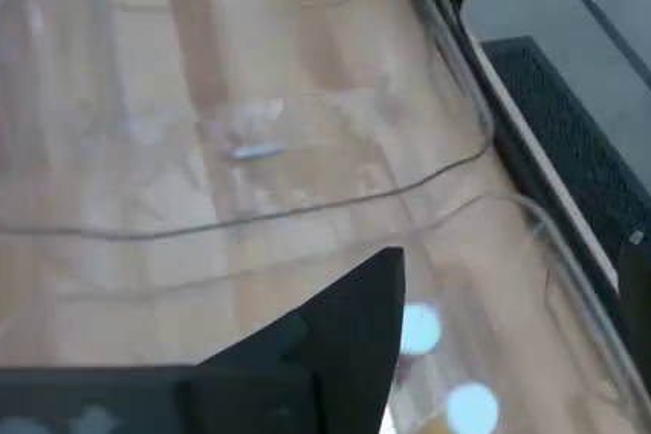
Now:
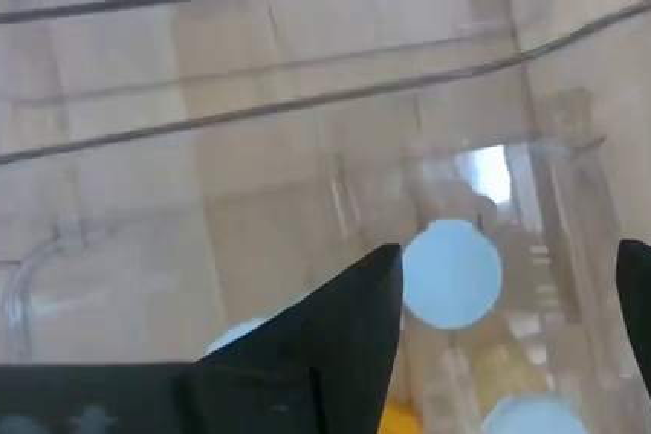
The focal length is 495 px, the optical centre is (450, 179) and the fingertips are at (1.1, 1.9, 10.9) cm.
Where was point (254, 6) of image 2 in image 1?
[271, 228]
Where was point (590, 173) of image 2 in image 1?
[476, 305]
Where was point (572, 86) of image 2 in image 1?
[453, 255]
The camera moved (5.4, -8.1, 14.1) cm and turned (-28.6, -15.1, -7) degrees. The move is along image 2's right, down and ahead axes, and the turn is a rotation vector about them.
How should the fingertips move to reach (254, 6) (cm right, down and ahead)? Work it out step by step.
Match in image 1: (271, 228)
Lens distortion: small
With the camera's turn undone = (271, 228) rotated by (28.6, 15.1, 7) degrees = (413, -42)
Disparity in x = 413 - 254 = 159 px
Pixels from centre = 413 - 450 = -37 px
Depth = (focal length · move right - pixels from centre · move ahead) / disparity = (495 · 5.4 - (-37) · 14.1) / 159 = (2673 - (-521.7)) / 159 = 3194.7 / 159 = 20.1 cm
Right of the camera = (x - centre x) · depth / focal length = (254 - 450) · 20.1 / 495 = -8.0 cm
Down from the camera = (y - centre y) · depth / focal length = (6 - 179) · 20.1 / 495 = -7.0 cm
Offset = (right, down, depth) - fingertips = (-8.0, -7.0, 20.1) - (1.1, 1.9, 10.9) = (-9.1, -8.9, 9.2) cm
Between the fingers? no
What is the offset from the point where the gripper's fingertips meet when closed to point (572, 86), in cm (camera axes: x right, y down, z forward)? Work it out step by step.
Match in image 1: (453, 255)
Lens distortion: small
With the camera's turn undone = (453, 255) rotated by (28.6, 15.1, 7) degrees = (599, 6)
Disparity in y = 6 - 86 = -80 px
Pixels from centre = 6 - 179 = -173 px
Depth = (focal length · move down - pixels from centre · move ahead) / disparity = (495 · (-8.1) - (-173) · 14.1) / (-80) = (-4009.5 - (-2439.3)) / (-80) = -1570.2 / (-80) = 19.6 cm
Right of the camera = (x - centre x) · depth / focal length = (572 - 450) · 19.6 / 495 = 4.8 cm
Down from the camera = (y - centre y) · depth / focal length = (86 - 179) · 19.6 / 495 = -3.7 cm
Offset = (right, down, depth) - fingertips = (4.8, -3.7, 19.6) - (1.1, 1.9, 10.9) = (3.7, -5.6, 8.7) cm
Between the fingers? no
